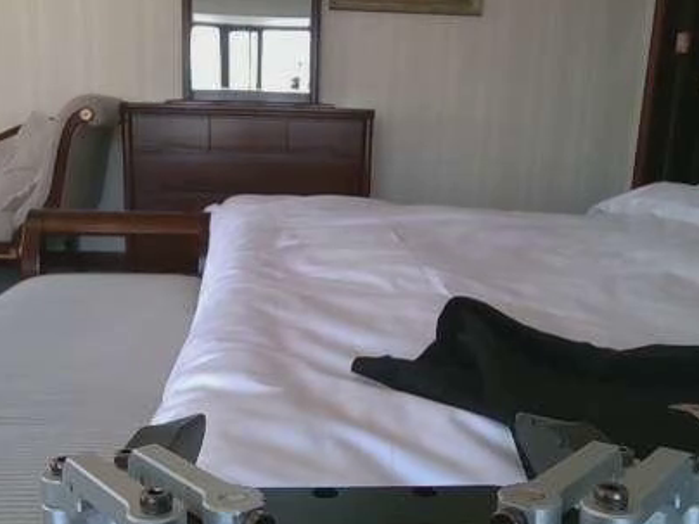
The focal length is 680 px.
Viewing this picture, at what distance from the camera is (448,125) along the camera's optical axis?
3739mm

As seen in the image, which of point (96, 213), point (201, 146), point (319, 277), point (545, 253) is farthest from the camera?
point (201, 146)

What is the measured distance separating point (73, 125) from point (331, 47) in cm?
142.3

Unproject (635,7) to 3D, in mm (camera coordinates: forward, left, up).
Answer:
(3735, -1541, 1371)

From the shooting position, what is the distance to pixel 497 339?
23.44 inches

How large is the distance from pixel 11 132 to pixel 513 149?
8.691ft

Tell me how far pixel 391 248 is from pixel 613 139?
124.00 inches

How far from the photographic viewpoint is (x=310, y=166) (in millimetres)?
3205

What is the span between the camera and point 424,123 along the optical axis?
3721 mm

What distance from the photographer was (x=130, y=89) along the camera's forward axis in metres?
3.505

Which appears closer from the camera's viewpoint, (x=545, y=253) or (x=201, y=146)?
(x=545, y=253)

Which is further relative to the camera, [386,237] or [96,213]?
[96,213]

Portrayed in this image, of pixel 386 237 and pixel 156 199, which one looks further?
pixel 156 199

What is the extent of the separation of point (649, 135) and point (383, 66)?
1.497m

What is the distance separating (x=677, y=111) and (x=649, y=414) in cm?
366.9

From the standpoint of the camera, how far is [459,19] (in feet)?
11.927

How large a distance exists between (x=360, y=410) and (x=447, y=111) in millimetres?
3386

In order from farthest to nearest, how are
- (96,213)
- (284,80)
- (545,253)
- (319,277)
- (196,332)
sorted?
(284,80)
(96,213)
(545,253)
(319,277)
(196,332)

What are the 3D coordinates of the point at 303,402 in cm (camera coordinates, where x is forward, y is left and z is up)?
(52.2, 3.5, -10.8)

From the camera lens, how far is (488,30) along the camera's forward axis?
3.664 metres

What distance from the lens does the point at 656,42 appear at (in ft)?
12.097

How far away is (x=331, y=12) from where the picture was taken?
3.547 meters

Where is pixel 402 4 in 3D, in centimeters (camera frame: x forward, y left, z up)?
(357.3, -27.3, 134.0)
